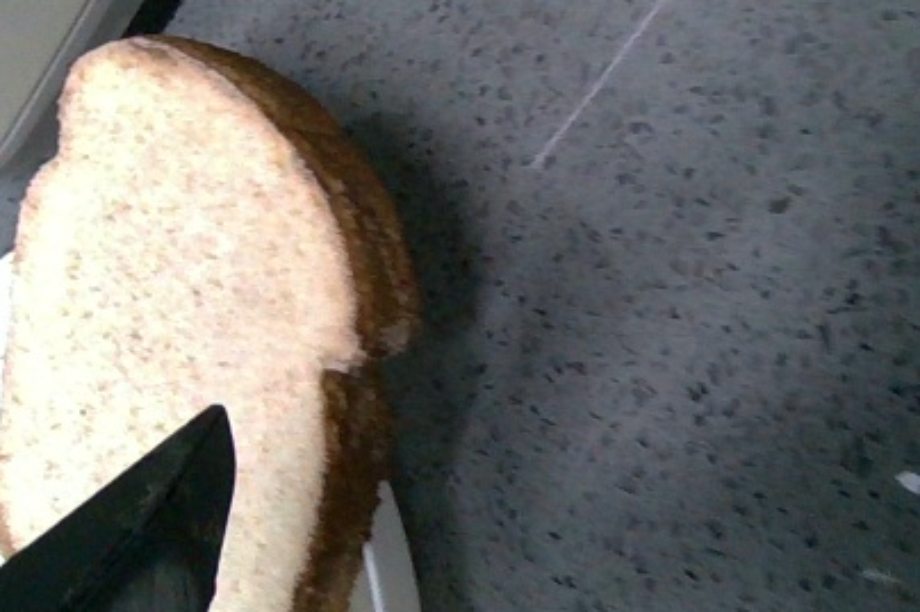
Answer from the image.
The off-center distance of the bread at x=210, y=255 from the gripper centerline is 2 in left.
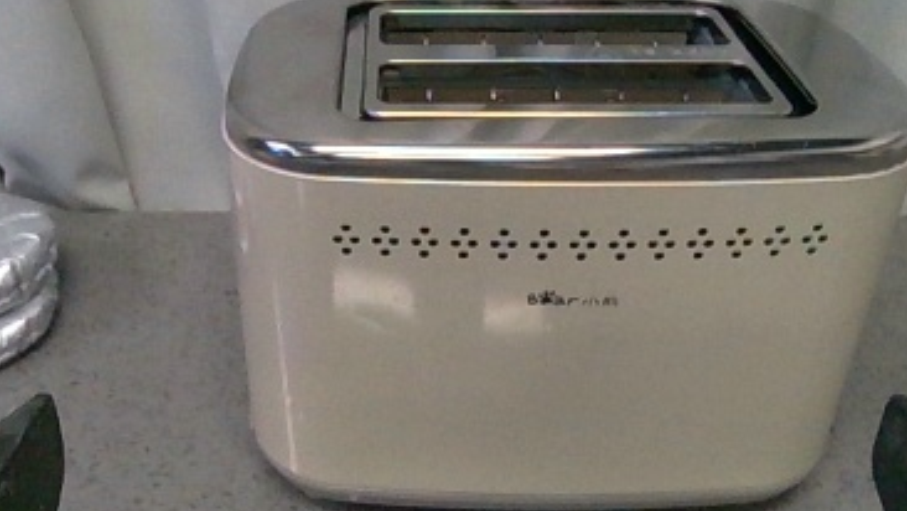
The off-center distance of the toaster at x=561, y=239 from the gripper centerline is 2 in right.
